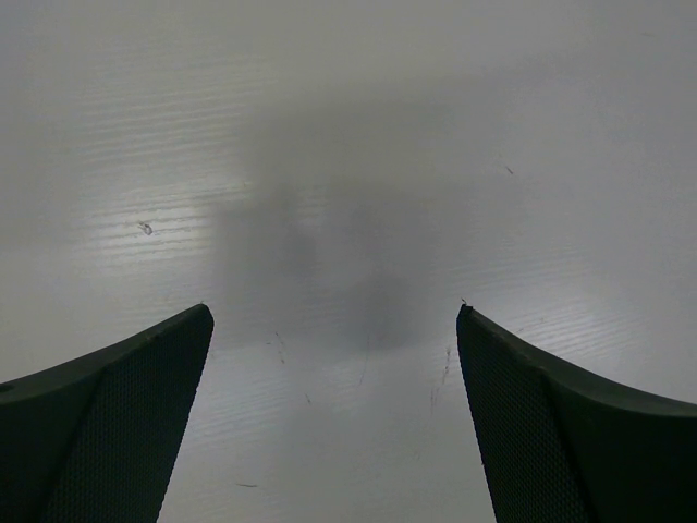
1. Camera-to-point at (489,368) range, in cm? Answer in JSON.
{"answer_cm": 11.3}
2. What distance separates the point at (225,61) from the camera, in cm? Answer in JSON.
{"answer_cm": 22.6}
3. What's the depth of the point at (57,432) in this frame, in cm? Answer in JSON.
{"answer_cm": 7.1}
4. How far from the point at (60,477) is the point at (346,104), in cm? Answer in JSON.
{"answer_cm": 21.6}
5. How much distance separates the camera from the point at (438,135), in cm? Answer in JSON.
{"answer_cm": 25.3}
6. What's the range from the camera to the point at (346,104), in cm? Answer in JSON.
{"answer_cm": 24.1}
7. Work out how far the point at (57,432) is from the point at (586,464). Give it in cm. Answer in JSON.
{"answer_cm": 8.7}
